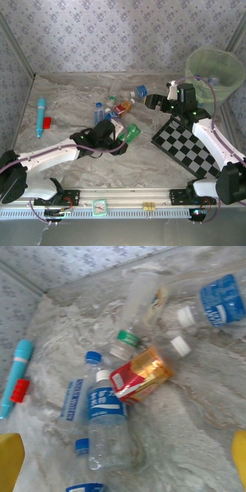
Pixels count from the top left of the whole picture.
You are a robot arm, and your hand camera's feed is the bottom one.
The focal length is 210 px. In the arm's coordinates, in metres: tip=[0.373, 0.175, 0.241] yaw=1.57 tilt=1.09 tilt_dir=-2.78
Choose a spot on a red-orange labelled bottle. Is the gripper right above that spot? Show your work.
Red-orange labelled bottle: at (138, 375)
Going straight down, the gripper lands at: (233, 468)
Error right in the picture ~ -0.089 m
Error up in the picture ~ 0.128 m
Picture right, in the arm's axes = (cos(yaw), sin(yaw)) = (cos(1.57), sin(1.57)) = (0.001, 1.000)
Picture up, in the arm's axes = (-sin(yaw), cos(yaw)) = (-1.000, 0.001)
Move = error right * picture right + error up * picture up = -0.089 * (0.001, 1.000) + 0.128 * (-1.000, 0.001) = (-0.128, -0.089) m
Goal = tip + move = (0.373, 0.175) + (-0.128, -0.089) = (0.245, 0.086) m
Length of the move = sqrt((-0.128)**2 + (-0.089)**2) = 0.156 m
Lined up (within 0.02 m)? 0.156 >= 0.02, so no
